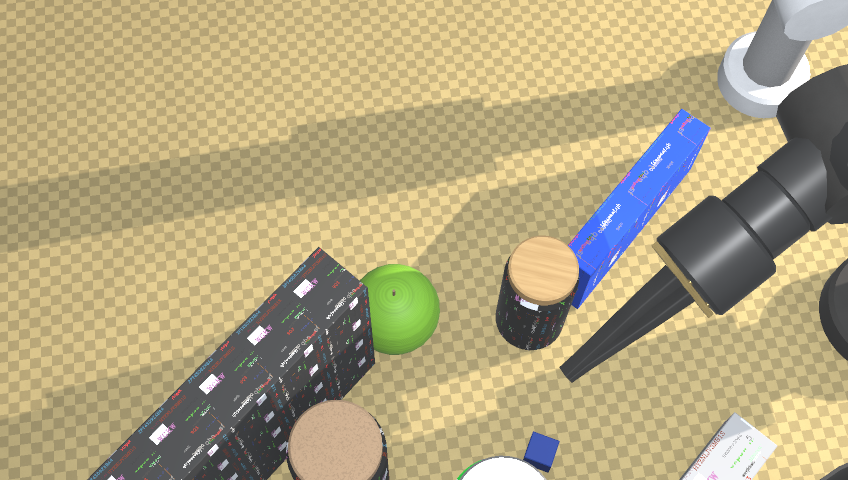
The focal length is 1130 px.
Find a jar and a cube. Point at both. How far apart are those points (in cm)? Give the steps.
Jar: at (536, 292), depth ~ 95.9 cm
Cube: at (541, 451), depth ~ 101.6 cm
Difference in the image plane ~ 14.5 cm
Depth difference = 101.6 - 95.9 = 5.7 cm
Total distance = sqrt(difference in the image plane**2 + depth difference**2) = sqrt(14.5**2 + 5.7**2) = 15.6 cm
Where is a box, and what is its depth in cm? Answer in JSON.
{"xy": [636, 200], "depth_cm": 104.5}
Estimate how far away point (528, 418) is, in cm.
105.4
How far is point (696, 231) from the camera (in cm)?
91.2
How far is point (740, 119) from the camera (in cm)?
118.3
